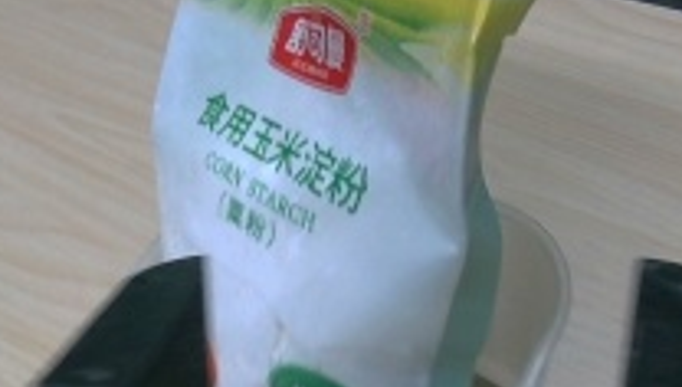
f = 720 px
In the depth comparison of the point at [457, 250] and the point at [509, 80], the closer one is the point at [457, 250].
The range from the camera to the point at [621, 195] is 27.8 centimetres.
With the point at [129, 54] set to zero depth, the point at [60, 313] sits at -9.9 centimetres.
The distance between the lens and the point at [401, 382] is 15.6 centimetres.
